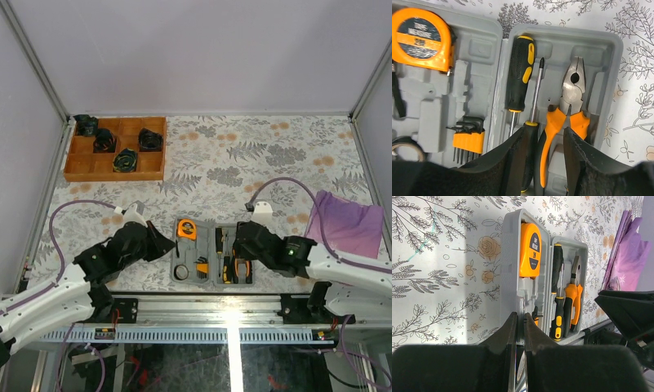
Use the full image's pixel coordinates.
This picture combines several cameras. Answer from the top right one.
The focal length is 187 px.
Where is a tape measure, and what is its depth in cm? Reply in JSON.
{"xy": [422, 38], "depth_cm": 18.7}
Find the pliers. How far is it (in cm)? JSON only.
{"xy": [573, 85], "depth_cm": 19.2}
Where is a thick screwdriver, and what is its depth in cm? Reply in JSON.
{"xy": [519, 73], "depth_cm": 20.2}
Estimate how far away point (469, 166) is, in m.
0.07
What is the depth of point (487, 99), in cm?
22.8
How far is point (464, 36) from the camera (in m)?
0.21
